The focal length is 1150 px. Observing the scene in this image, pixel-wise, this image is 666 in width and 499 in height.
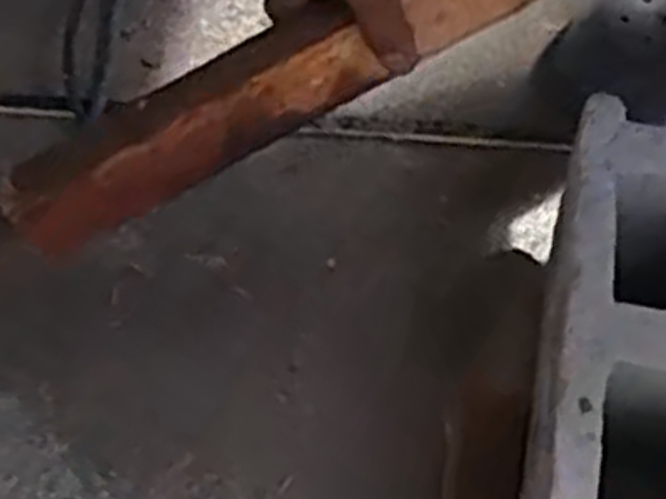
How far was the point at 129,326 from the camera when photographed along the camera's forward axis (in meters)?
0.781

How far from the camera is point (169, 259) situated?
2.628 feet

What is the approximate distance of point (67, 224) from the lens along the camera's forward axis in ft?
2.097

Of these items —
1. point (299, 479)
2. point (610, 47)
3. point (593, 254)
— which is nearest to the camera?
point (593, 254)

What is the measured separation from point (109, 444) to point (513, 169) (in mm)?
331

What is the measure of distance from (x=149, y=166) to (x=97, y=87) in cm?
23.3

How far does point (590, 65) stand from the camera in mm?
819

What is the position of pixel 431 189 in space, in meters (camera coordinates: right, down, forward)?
(0.070, -0.043, 0.816)

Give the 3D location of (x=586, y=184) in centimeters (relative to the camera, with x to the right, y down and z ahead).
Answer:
(13.8, -3.5, 61.6)

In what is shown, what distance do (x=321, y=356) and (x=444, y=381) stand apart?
0.084m

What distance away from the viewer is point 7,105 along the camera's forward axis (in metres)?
0.837

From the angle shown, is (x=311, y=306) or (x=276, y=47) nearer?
(x=276, y=47)

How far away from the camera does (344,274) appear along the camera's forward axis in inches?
31.44

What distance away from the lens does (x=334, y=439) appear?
75.3 centimetres

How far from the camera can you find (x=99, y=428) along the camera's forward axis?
2.470 feet

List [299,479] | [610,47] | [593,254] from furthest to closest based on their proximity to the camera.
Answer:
[610,47]
[299,479]
[593,254]

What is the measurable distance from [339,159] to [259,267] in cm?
9.9

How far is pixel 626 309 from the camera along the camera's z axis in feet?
1.909

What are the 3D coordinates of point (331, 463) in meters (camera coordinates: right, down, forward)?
(-0.001, 0.137, 0.746)

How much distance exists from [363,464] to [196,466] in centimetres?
10.6

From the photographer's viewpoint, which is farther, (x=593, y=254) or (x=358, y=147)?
(x=358, y=147)

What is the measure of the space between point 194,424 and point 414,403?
0.143m
